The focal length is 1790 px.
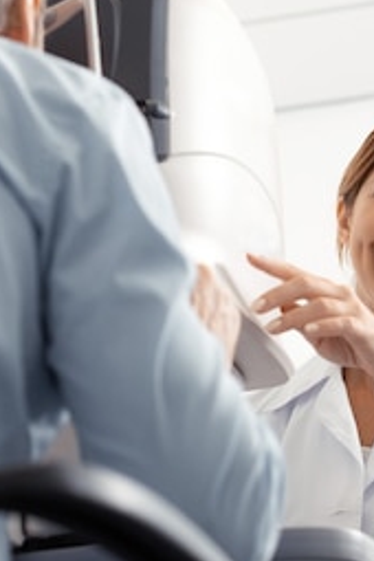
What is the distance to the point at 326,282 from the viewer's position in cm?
172

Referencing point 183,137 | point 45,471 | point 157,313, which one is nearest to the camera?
point 45,471

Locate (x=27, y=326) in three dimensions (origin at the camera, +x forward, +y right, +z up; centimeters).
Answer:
(113, -10, -3)

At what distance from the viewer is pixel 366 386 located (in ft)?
7.12

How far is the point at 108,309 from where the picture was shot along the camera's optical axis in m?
1.11

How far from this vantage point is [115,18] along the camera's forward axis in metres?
1.90

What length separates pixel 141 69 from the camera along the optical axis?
1.84m

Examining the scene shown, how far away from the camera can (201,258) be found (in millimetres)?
1727

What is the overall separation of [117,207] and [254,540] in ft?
0.75

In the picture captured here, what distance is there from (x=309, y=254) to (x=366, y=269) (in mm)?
3239

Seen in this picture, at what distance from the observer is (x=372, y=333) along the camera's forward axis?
1731 millimetres

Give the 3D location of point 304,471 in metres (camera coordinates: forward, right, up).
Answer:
(2.06, 0.14, -0.22)

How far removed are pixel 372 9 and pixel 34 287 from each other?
154 inches

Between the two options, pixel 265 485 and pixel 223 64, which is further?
pixel 223 64

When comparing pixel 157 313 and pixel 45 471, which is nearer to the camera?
pixel 45 471

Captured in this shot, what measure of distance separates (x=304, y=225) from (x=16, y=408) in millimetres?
4476

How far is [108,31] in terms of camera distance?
6.23ft

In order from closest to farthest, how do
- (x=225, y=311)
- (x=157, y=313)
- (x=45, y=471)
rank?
(x=45, y=471) < (x=157, y=313) < (x=225, y=311)

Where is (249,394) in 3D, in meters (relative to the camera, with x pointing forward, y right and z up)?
(2.24, 0.08, -0.14)

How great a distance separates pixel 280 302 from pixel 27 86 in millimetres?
568

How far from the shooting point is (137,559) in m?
0.82

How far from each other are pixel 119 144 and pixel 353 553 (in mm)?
341

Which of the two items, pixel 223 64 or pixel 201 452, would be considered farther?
pixel 223 64
